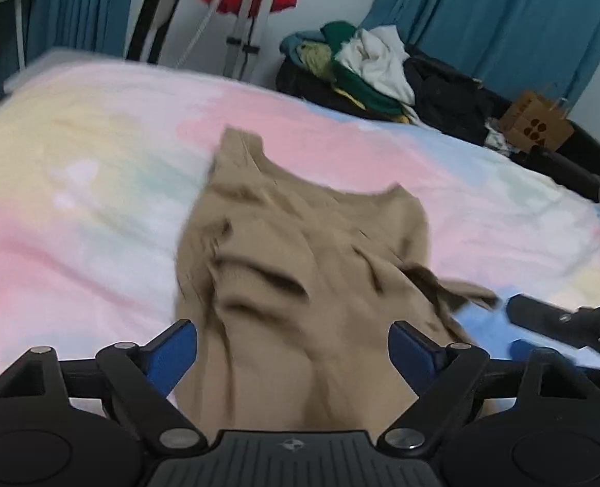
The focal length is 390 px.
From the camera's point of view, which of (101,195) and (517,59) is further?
(517,59)

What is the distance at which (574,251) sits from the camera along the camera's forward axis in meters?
0.606

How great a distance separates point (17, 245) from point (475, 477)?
29.5 centimetres

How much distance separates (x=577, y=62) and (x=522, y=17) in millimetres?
477

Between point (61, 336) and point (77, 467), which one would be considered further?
point (61, 336)

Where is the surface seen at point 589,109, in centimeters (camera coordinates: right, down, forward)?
(164.2, -73.5, 162.8)

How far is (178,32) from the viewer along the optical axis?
1.372 meters

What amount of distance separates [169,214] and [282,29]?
1.483 m

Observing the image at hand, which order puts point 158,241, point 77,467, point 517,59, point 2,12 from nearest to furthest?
1. point 77,467
2. point 158,241
3. point 2,12
4. point 517,59

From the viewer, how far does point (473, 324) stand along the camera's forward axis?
1.267 ft

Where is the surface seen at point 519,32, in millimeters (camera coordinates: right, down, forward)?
(1070, -1005, 1444)

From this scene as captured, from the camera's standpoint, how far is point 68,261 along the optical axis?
0.245m

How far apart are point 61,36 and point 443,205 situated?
1725 millimetres

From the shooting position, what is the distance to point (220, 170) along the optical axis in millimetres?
362

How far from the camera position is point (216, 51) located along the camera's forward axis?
4.623 ft

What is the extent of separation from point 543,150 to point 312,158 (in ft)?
3.746

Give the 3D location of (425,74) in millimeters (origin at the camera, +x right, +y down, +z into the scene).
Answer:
(464, -613, 1272)

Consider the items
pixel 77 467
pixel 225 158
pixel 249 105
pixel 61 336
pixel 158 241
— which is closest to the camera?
pixel 77 467

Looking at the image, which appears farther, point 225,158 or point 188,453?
point 225,158

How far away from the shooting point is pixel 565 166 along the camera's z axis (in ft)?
3.909

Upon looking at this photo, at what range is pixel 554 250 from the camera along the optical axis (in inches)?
22.53

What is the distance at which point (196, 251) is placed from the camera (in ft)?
0.982

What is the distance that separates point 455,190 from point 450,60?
1.337 meters
